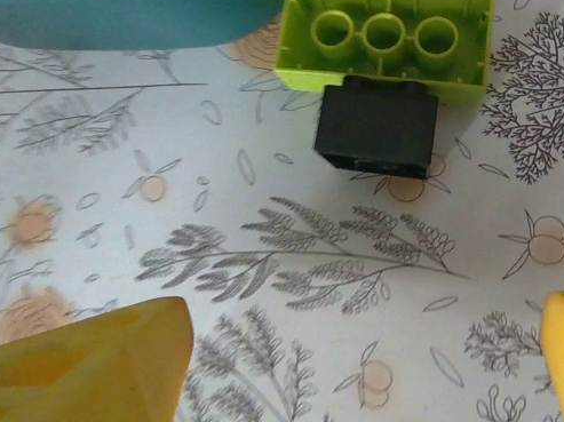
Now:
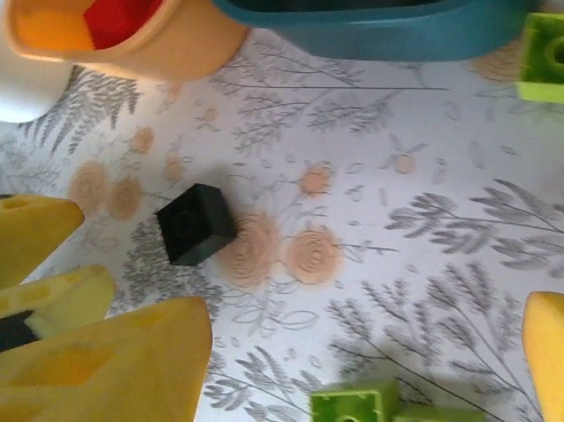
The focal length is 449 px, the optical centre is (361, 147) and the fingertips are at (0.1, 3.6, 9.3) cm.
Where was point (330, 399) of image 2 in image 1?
out of view
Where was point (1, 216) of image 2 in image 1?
out of view
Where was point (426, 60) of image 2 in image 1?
[171, 45]
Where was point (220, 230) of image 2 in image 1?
out of view
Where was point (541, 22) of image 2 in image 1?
out of view
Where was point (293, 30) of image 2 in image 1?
out of view
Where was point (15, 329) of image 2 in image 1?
out of view
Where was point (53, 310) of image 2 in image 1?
out of view
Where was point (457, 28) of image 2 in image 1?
out of view
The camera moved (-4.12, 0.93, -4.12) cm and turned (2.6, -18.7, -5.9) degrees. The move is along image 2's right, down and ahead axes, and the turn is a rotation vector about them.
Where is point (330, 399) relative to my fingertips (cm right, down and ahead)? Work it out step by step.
Match in image 1: out of view, so can't triangulate
Depth by eye ≈ 18.0 cm
Right of the camera = (x - centre x) · depth / focal length = (330 - 361) · 18.0 / 449 = -1.2 cm
Down from the camera = (y - centre y) · depth / focal length = (399 - 147) · 18.0 / 449 = 10.1 cm
Offset = (right, down, depth) - fingertips = (-1.2, 10.1, 18.0) - (0.1, 3.6, 9.3) = (-1.3, 6.5, 8.7) cm
Between the fingers? no
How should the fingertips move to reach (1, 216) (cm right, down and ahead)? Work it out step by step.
Match in image 1: out of view, so can't triangulate
Depth by eye ≈ 23.0 cm
Right of the camera ≈ -18.7 cm
Down from the camera ≈ 3.6 cm
Offset = (right, down, depth) - fingertips = (-18.7, 3.6, 23.0) - (0.1, 3.6, 9.3) = (-18.8, 0.0, 13.7) cm
Between the fingers? no
